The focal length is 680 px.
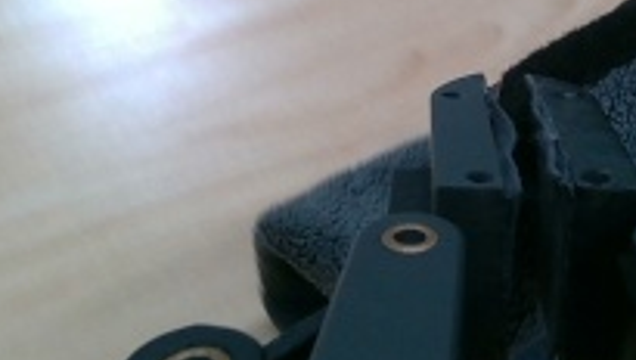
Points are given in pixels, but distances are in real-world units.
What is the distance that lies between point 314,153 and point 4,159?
9.7cm

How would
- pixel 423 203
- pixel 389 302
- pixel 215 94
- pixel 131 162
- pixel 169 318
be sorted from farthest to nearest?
pixel 215 94 → pixel 131 162 → pixel 169 318 → pixel 423 203 → pixel 389 302

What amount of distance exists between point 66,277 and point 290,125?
0.09 metres

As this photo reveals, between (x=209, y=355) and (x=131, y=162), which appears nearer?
(x=209, y=355)

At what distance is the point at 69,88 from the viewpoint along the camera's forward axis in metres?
0.26

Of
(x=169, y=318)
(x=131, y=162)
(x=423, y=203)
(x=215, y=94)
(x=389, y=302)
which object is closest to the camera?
(x=389, y=302)

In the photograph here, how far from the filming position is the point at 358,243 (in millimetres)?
75

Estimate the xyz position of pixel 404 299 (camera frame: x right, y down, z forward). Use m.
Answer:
(0.009, 0.012, 0.066)

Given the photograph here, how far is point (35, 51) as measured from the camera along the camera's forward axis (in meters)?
0.27

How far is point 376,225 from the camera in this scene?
3.10 inches

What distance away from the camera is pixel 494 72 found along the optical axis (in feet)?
0.87

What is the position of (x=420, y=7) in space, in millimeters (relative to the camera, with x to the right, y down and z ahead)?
(46, -77, 294)

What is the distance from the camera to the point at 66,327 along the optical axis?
0.641 feet

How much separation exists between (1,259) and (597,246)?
178 millimetres

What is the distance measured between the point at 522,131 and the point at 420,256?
44mm

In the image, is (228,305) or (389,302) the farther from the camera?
(228,305)

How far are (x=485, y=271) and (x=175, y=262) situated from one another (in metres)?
0.14

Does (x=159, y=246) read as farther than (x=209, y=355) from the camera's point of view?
Yes

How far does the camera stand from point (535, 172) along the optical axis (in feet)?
0.31

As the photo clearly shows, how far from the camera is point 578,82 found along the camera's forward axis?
127mm

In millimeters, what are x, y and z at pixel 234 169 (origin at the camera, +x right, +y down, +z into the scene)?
(-26, -4, 232)

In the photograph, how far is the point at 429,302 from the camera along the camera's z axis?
65 millimetres

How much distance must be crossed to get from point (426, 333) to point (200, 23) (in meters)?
0.24
